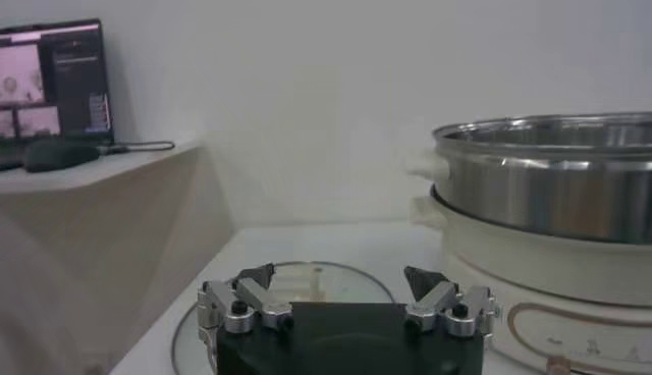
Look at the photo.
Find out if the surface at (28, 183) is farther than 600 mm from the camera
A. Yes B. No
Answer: B
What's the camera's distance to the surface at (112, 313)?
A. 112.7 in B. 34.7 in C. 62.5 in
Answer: B
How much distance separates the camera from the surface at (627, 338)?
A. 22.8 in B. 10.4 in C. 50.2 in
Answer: B
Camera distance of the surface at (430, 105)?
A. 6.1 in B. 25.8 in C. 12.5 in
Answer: B
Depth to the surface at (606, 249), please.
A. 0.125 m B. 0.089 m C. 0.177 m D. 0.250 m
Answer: D
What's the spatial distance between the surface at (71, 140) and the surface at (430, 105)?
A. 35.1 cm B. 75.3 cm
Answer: B
